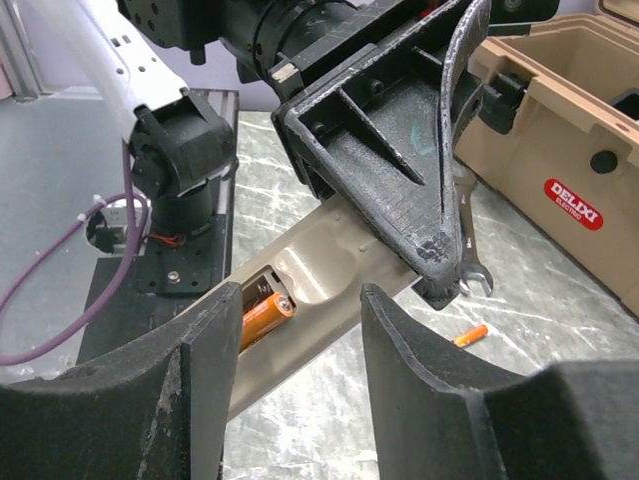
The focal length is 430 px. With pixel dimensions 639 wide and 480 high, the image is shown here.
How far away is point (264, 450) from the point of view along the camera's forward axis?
0.34 m

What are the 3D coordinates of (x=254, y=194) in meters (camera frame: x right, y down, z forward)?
(-0.082, -0.057, 0.540)

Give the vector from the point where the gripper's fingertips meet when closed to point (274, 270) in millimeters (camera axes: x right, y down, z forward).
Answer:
(-11, -6, 21)

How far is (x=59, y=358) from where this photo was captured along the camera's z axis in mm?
367

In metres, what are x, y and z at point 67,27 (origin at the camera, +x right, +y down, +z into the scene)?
(-0.219, -0.184, 0.369)

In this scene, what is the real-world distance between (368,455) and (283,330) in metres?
0.24

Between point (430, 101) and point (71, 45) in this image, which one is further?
point (71, 45)

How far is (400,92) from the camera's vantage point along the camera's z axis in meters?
0.18

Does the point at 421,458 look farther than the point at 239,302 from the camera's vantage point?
No

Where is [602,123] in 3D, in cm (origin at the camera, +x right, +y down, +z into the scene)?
(26.9, -11.1, 41.0)

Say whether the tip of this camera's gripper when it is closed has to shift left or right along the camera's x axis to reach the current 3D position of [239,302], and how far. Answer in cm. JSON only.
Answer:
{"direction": "left", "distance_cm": 1.9}

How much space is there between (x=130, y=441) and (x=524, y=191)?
1.865 feet

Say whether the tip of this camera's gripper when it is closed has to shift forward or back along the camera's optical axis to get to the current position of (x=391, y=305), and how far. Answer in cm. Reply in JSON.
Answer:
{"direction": "back", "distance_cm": 3.1}

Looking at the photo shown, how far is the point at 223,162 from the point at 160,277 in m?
0.13

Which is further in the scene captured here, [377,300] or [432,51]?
[432,51]

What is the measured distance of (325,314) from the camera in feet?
0.53

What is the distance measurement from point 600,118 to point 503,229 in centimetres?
17.5

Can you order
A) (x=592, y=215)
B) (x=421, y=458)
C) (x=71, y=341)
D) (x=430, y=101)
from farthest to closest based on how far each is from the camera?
(x=592, y=215), (x=71, y=341), (x=430, y=101), (x=421, y=458)

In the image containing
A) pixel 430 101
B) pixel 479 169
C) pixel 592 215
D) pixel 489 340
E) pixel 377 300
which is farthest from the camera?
pixel 479 169

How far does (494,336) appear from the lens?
0.44 m

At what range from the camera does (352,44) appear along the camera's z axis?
17.9 centimetres

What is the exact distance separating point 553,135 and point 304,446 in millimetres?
412

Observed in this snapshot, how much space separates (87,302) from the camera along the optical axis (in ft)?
1.33

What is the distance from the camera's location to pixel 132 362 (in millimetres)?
80

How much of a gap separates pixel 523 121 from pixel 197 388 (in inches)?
20.16

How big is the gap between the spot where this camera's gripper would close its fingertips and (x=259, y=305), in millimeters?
20

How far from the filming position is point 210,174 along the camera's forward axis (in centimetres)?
39.9
